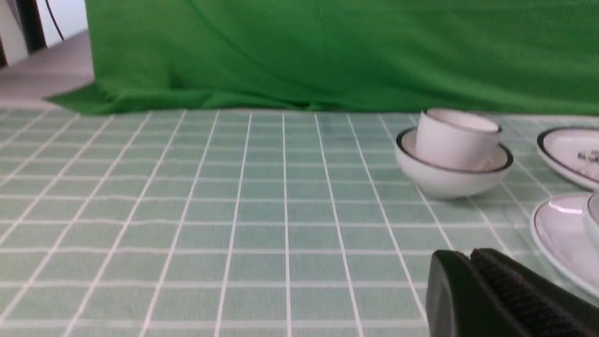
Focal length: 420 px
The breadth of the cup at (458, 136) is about 72 mm.
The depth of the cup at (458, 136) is 389 mm.
